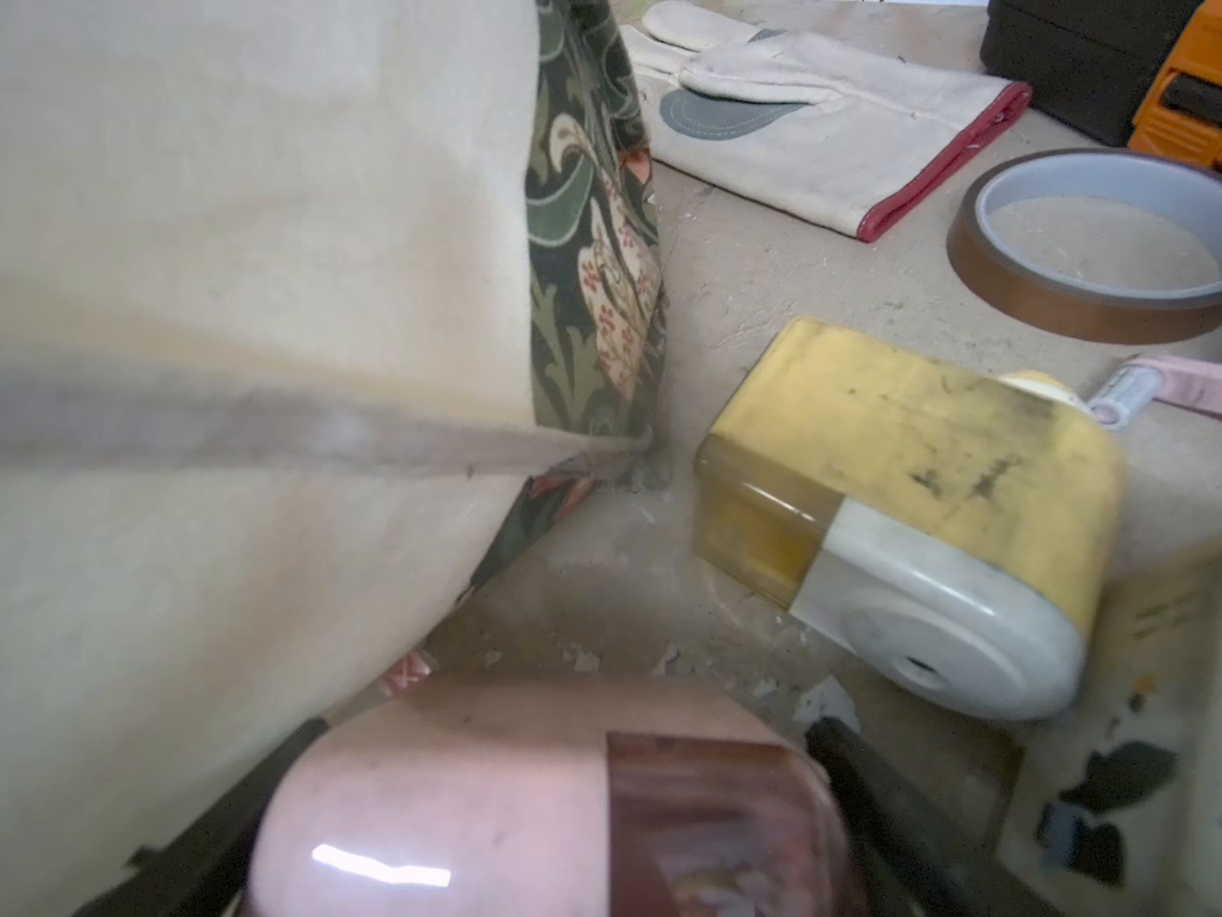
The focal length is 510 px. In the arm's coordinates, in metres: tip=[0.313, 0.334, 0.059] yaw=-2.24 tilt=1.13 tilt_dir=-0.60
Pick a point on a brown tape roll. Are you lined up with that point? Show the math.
Brown tape roll: pixel (1052, 303)
Where the gripper would land, going straight down: (598, 788)
Offset right in the image: about 0.164 m
Offset up in the image: about 0.131 m
Image right, in the arm's axes = (cos(yaw), sin(yaw)) = (cos(-2.24), sin(-2.24)) = (-0.620, -0.784)
Image up, in the arm's axes = (-sin(yaw), cos(yaw)) = (0.784, -0.620)
Move = offset right * image right + offset up * image up = 0.164 * (-0.620, -0.784) + 0.131 * (0.784, -0.620) = (0.001, -0.210) m
Goal = tip + move = (0.313, 0.334) + (0.001, -0.210) = (0.314, 0.124) m
Distance to move = sqrt(0.001^2 + (-0.210)^2) = 0.210 m
Lined up (within 0.02 m)? 0.210 >= 0.02, so no
